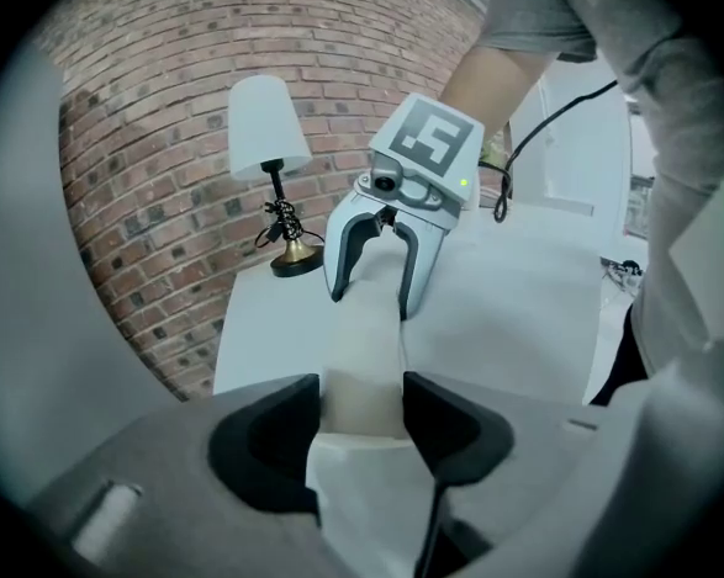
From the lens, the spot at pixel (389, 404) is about 10 cm away.
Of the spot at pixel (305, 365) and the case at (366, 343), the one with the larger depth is the spot at pixel (305, 365).
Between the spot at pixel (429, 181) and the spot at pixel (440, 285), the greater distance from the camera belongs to the spot at pixel (440, 285).
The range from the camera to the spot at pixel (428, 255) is 17 cm.
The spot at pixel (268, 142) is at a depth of 24 cm.
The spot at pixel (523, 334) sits 14 cm from the camera.
